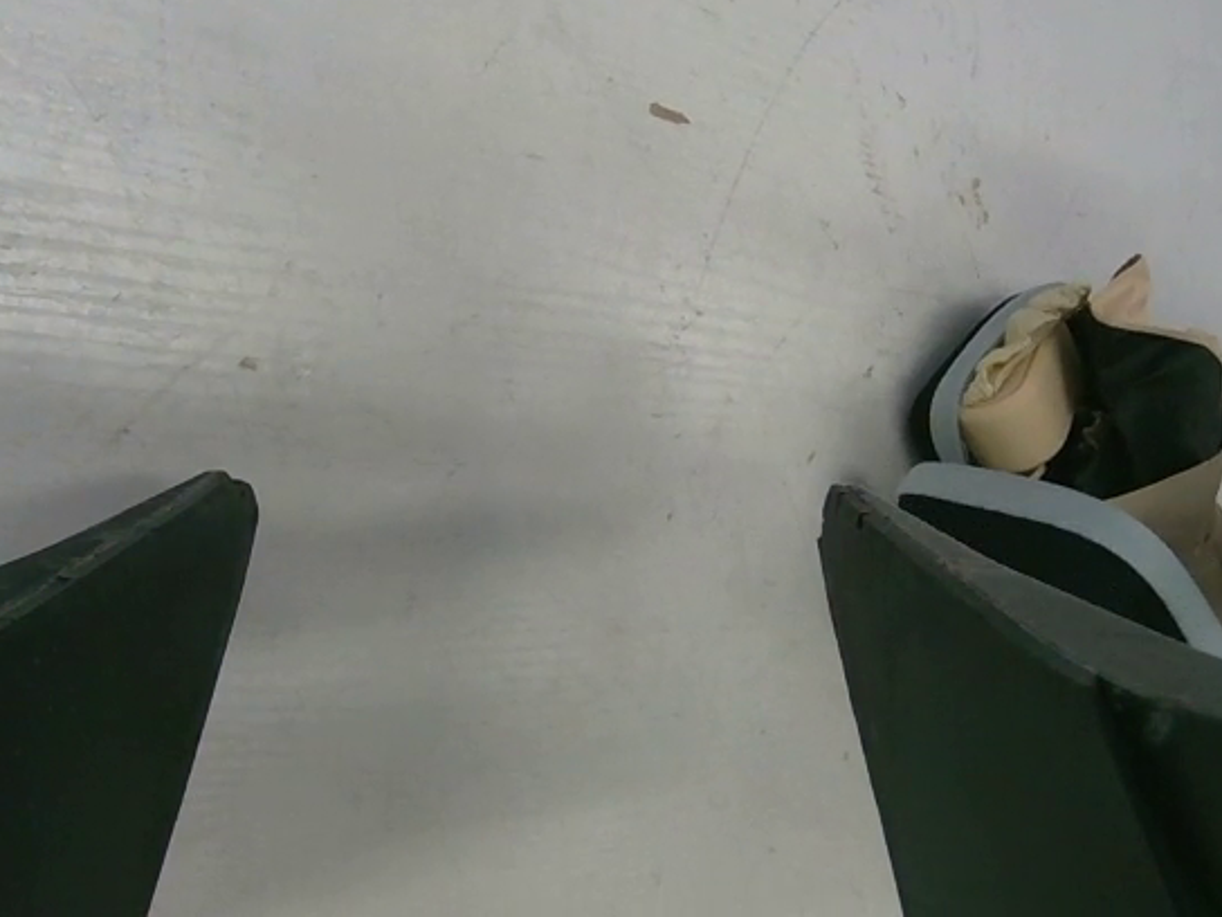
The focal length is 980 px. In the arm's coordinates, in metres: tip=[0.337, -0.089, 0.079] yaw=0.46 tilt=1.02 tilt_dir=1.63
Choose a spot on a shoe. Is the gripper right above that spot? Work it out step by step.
Shoe: at (1056, 389)
Going straight down, the gripper lands at: (365, 470)
Error right in the picture ≈ 0.186 m
Error up in the picture ≈ 0.019 m
Picture right, in the arm's axes = (cos(yaw), sin(yaw)) = (cos(0.46), sin(0.46)) = (0.896, 0.444)
Picture up, in the arm's axes = (-sin(yaw), cos(yaw)) = (-0.444, 0.896)
Move = error right · picture right + error up · picture up = 0.186 · (0.896, 0.444) + 0.019 · (-0.444, 0.896) = (0.158, 0.100) m
Goal = tip + move = (0.337, -0.089) + (0.158, 0.100) = (0.495, 0.011) m
Length of the move = √(0.158² + 0.100²) = 0.187 m
Lined up (within 0.02 m)? 0.187 ≥ 0.02, so no
